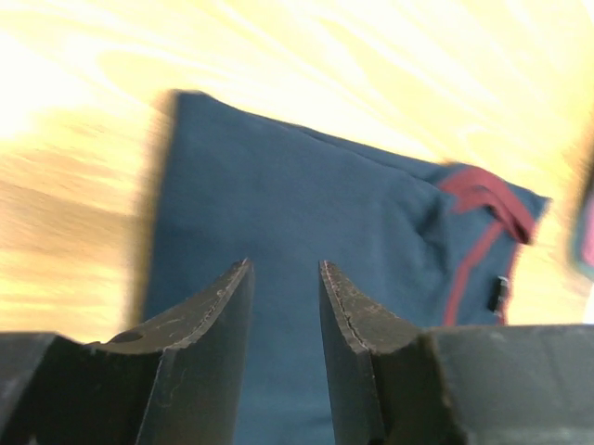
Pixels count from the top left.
d_depth(the spot at column 479, row 268, the spot at column 441, row 88): 8.8 centimeters
the spot at column 181, row 33 range from camera: 17.5 centimeters
the spot at column 209, row 148 depth from viewpoint: 18.8 centimeters
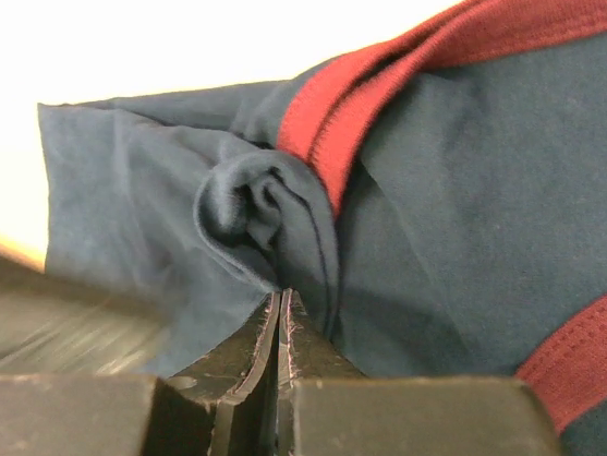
d_depth(the spot at column 89, row 321, the spot at column 522, row 307): 2.3 centimeters
the spot at column 474, row 411 range from camera: 3.2 centimeters
the spot at column 531, row 50 depth from viewpoint: 11.1 centimeters
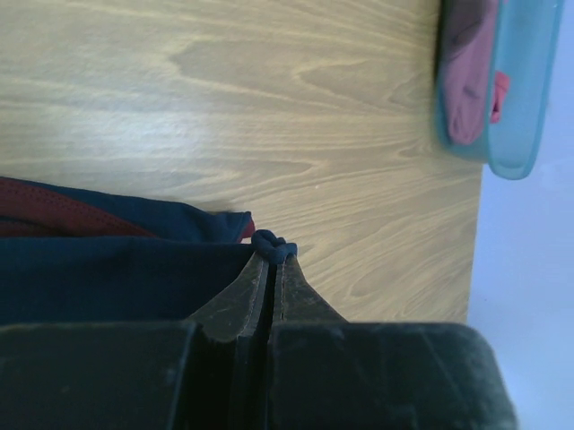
d_depth(the spot at column 451, row 305, the spot at column 387, row 313): 15.3 centimeters
the spot at column 369, row 344 range from camera: 3.2 centimeters
the spot at column 131, row 35 depth from viewpoint: 18.9 centimeters
